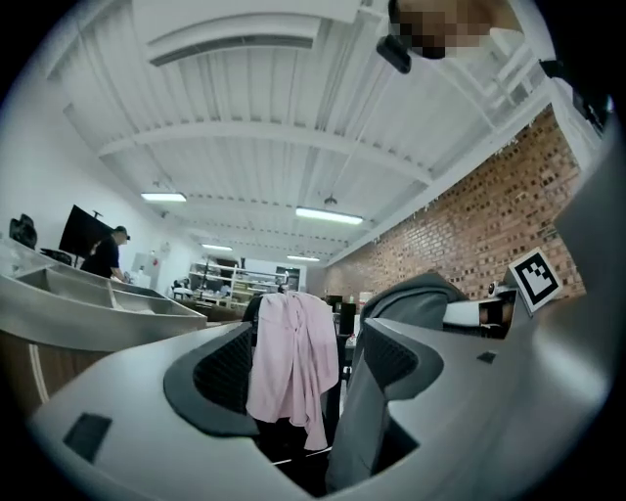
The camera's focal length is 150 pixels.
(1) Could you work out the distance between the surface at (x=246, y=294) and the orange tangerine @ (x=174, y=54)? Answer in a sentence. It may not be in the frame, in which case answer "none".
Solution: none
(2) Locate the pink garment with one point. It may not be in the frame, in which case answer "none".
Solution: (x=291, y=361)
(3) How far does the surface at (x=441, y=203) lie from the point of view of this shot? Answer in a sentence.
Solution: The camera sees the surface at (x=441, y=203) at a depth of 1.53 m.
